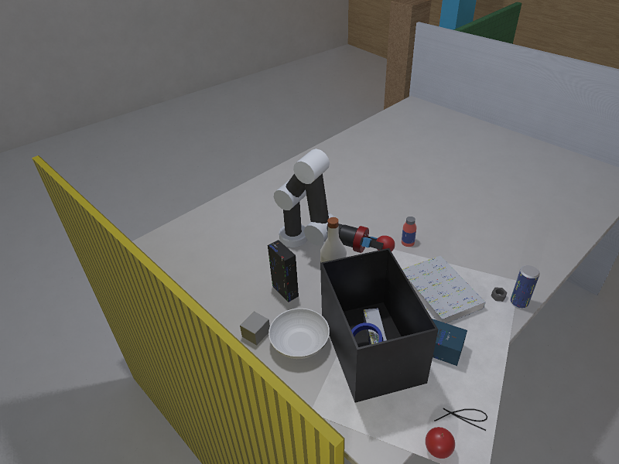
Who's farther from the camera here, the surface at (x=545, y=76) or the bowl @ (x=299, y=333)? Return JSON.
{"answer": "surface at (x=545, y=76)"}
When you look at this photo, can you tell me which of the two, the surface at (x=573, y=174) or the block @ (x=254, y=328), is positioned farther away from the camera that took it? Return JSON.
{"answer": "surface at (x=573, y=174)"}
Check whether the distance from the camera to the box @ (x=283, y=271) is below 2 m. Return JSON.
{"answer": true}
how far is it the box @ (x=283, y=271) to the surface at (x=573, y=174)
(in metres) Return JSON.
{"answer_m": 1.33}
In terms of depth, which comes first from the camera: the surface at (x=288, y=203) or the surface at (x=531, y=335)? Return JSON.
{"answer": "surface at (x=288, y=203)"}
For this image, determine the depth of the surface at (x=348, y=249). (in metres) Return JSON.
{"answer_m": 1.69}
How far is the surface at (x=332, y=298) from me, looking through this camera in metres? Return JSON.
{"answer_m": 1.26}
Give me the range from the camera to the surface at (x=520, y=251). (in metres) Return JSON.
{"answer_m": 1.65}
